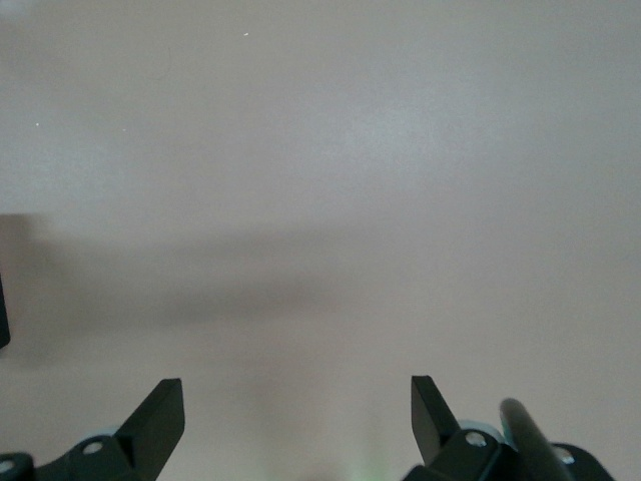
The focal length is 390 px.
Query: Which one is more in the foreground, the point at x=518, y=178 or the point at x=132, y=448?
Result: the point at x=132, y=448
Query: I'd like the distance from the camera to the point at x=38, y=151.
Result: 61.4 cm
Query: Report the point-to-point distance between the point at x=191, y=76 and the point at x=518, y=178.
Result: 52.6 cm
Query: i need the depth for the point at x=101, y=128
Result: 60.5 cm
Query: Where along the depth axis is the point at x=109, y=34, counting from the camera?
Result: 58.2 cm
